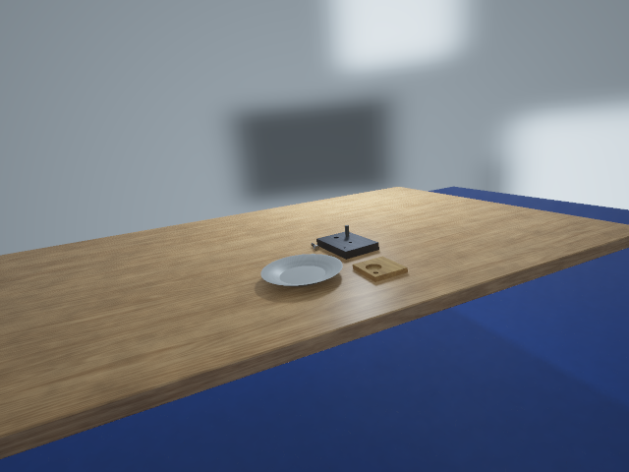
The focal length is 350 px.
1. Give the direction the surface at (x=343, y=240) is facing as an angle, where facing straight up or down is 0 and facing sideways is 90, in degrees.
2
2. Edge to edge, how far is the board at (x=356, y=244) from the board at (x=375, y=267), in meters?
0.06
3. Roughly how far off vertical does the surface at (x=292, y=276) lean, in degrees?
90
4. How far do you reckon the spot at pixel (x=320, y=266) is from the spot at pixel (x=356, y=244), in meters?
0.13
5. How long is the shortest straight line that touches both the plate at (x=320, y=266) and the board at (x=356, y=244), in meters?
0.04
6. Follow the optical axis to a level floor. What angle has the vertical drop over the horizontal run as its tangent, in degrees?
16
